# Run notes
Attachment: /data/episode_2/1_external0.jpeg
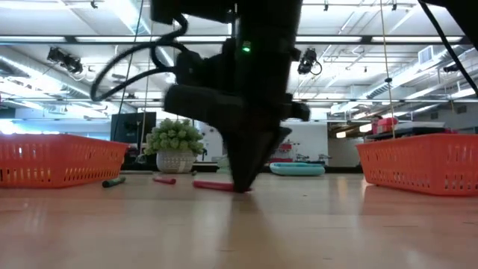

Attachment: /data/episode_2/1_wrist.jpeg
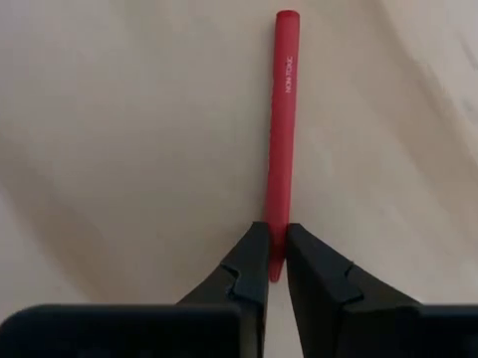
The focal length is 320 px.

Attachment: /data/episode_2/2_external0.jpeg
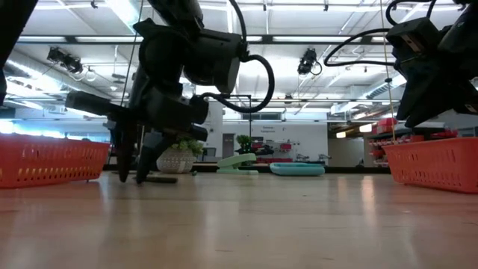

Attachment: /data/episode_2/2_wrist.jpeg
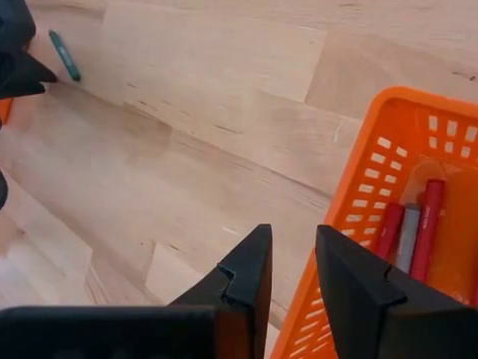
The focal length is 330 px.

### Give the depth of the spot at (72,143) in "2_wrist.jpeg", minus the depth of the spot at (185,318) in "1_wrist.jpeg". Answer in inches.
12.7 inches

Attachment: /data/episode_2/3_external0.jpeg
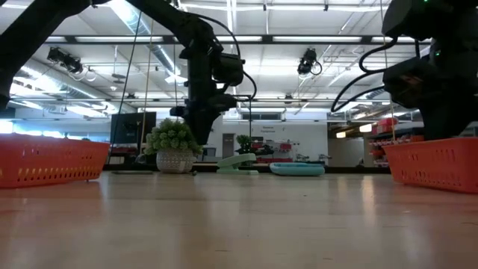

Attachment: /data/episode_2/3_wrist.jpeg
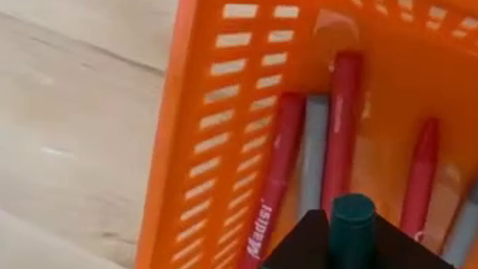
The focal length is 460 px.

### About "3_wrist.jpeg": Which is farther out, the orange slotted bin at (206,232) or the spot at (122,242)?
the spot at (122,242)

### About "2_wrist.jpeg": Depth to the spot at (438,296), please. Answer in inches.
2.3 inches

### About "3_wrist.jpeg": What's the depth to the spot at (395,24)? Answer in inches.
5.2 inches

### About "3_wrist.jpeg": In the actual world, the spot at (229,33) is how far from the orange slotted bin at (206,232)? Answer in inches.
2.5 inches

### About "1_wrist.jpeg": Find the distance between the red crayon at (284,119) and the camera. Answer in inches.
3.7 inches

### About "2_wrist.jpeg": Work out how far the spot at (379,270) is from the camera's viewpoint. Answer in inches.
2.8 inches

